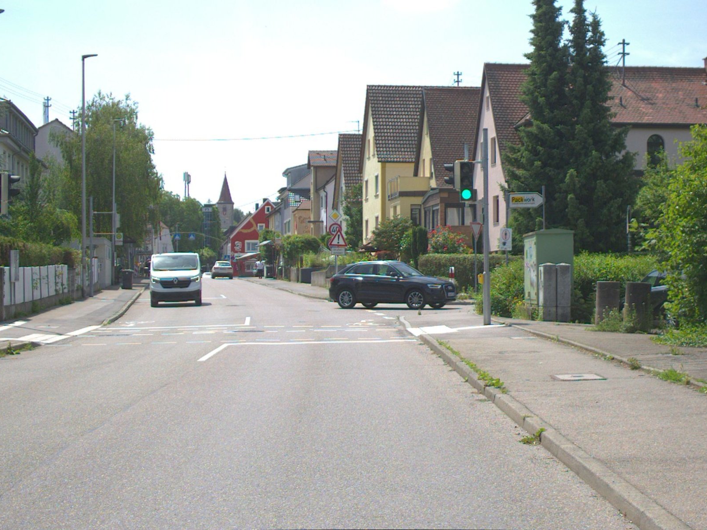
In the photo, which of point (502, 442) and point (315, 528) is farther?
point (502, 442)

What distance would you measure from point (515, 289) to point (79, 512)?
31.5 meters

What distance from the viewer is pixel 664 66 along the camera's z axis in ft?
245

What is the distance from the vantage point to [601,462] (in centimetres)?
1024

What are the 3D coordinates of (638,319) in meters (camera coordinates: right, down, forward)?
(5.28, 0.99, 28.00)

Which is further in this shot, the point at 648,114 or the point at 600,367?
the point at 648,114

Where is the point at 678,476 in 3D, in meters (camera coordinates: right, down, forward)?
(2.04, 1.32, 9.47)

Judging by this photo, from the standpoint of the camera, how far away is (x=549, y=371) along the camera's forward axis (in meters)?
18.4

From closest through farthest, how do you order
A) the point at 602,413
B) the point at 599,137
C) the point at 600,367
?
the point at 602,413 < the point at 600,367 < the point at 599,137

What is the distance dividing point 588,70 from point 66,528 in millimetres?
51424

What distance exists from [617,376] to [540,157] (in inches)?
1623

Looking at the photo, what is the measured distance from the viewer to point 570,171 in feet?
189

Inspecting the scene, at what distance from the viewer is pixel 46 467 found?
1095 centimetres

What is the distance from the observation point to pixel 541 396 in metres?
15.2

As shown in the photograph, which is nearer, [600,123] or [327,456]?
[327,456]

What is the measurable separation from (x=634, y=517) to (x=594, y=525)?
24 centimetres

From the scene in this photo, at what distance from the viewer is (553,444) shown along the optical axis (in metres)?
11.8

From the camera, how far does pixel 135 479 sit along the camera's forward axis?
10.3 meters

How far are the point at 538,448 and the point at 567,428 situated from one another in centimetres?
63

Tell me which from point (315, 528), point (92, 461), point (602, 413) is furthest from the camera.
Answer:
point (602, 413)

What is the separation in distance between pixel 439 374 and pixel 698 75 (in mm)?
57807

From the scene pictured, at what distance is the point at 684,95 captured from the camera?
72762mm

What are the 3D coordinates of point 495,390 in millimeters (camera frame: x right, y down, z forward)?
(1556, 1364, 16574)
